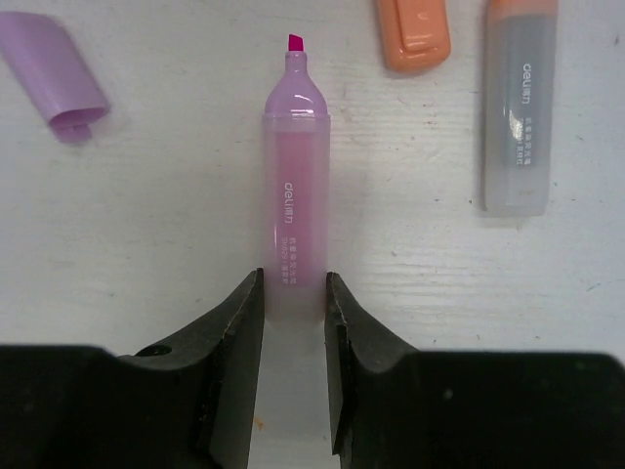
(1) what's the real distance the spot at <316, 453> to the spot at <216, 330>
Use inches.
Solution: 4.8 inches
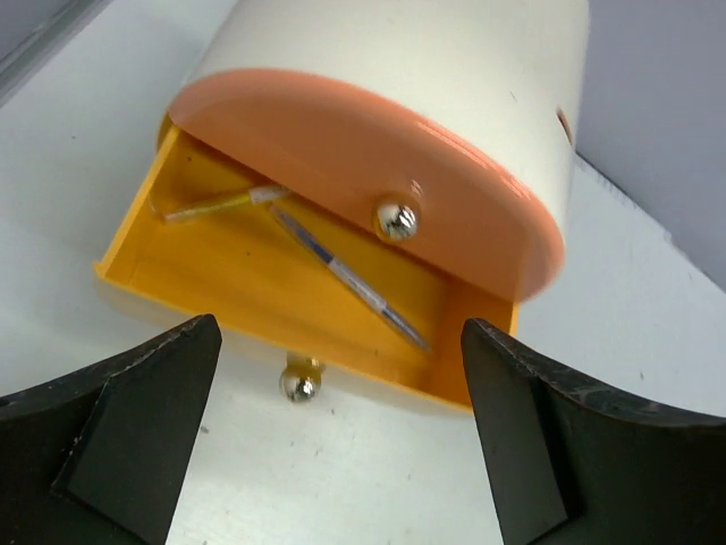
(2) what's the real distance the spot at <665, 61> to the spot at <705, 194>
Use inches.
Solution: 8.7 inches
